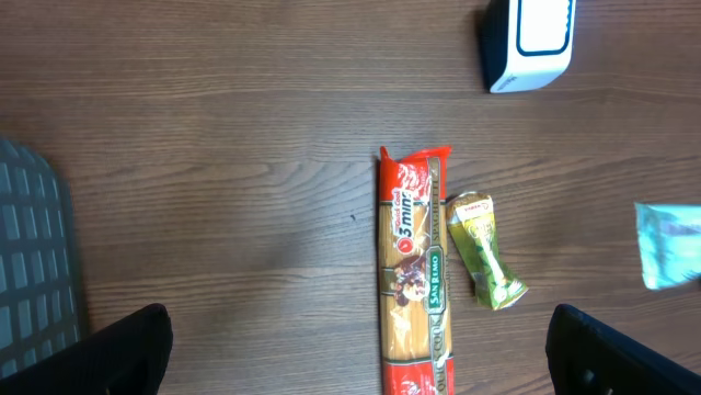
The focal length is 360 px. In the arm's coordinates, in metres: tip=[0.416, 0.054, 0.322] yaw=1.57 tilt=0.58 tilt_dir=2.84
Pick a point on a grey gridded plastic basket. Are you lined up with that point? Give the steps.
Grey gridded plastic basket: pixel (42, 317)
Spot straight below the gripper: (296, 253)
Gap right in the picture ≈ -0.205 m
Gap up in the picture ≈ -0.045 m
Picture right, in the arm's axes = (cos(yaw), sin(yaw)) = (cos(1.57), sin(1.57)) = (0.001, 1.000)
Picture up, in the arm's axes = (-sin(yaw), cos(yaw)) = (-1.000, 0.001)
Move = gap right * picture right + gap up * picture up = -0.205 * (0.001, 1.000) + (-0.045) * (-1.000, 0.001) = (0.045, -0.205) m
New position = tip + move = (0.416, 0.054) + (0.045, -0.205) = (0.461, -0.151) m
Length of the move = sqrt(0.045^2 + (-0.205)^2) = 0.210 m
Lined up (within 0.02 m)? 0.210 >= 0.02, so no
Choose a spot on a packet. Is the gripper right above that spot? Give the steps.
Packet: pixel (500, 289)
Spot straight below the gripper: (296, 253)
Gap right in the picture ≈ 0.224 m
Gap up in the picture ≈ -0.036 m
Picture right, in the arm's axes = (cos(yaw), sin(yaw)) = (cos(1.57), sin(1.57)) = (0.001, 1.000)
Picture up, in the arm's axes = (-sin(yaw), cos(yaw)) = (-1.000, 0.001)
Move = gap right * picture right + gap up * picture up = 0.224 * (0.001, 1.000) + (-0.036) * (-1.000, 0.001) = (0.036, 0.224) m
New position = tip + move = (0.416, 0.054) + (0.036, 0.224) = (0.452, 0.278) m
Length of the move = sqrt(0.036^2 + 0.224^2) = 0.227 m
Lined up (within 0.02 m)? 0.227 >= 0.02, so no
